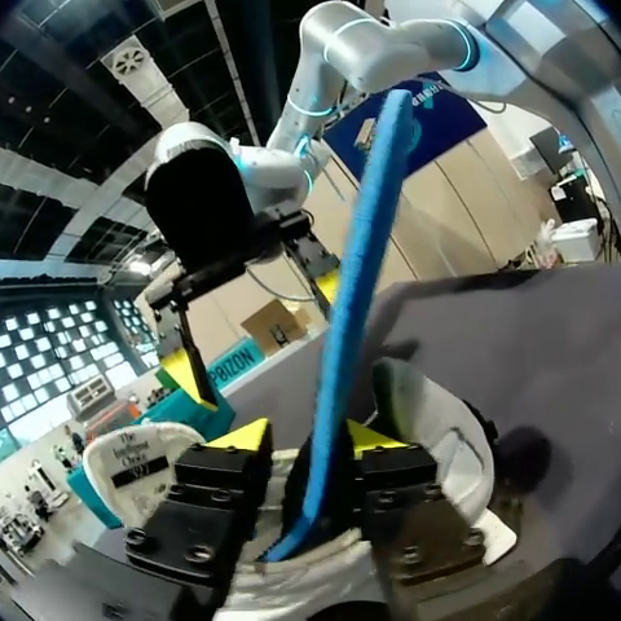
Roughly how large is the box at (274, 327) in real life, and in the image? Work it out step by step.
Actual size ~ 26.5 cm
Opposite edges: (256, 341), (292, 314)
Apparent size = sqrt((292 - 256)**2 + (341 - 314)**2) = 45 px
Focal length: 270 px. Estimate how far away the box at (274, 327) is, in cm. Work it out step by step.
Distance from the camera = focal length * actual size / apparent size = 270 * 26.5 / 45 = 159.0 cm
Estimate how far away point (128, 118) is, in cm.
375.0
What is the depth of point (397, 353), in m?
0.425
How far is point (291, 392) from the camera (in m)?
0.588
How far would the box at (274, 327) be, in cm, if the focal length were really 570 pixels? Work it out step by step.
Distance from the camera = focal length * actual size / apparent size = 570 * 26.5 / 45 = 335.7 cm
